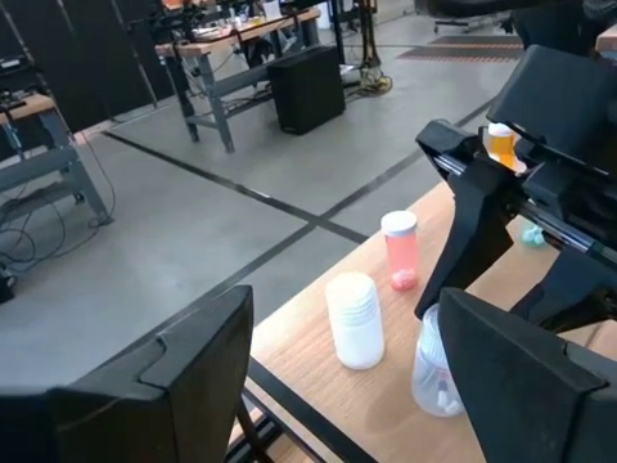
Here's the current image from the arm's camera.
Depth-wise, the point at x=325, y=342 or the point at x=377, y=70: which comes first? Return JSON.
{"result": "point at x=325, y=342"}
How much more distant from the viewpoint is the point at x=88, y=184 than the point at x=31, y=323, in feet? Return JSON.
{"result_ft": 2.5}
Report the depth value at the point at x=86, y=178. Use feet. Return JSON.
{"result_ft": 9.1}
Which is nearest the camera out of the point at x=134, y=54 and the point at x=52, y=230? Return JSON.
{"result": "point at x=52, y=230"}
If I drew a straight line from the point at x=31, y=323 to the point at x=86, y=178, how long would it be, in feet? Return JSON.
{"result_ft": 3.6}
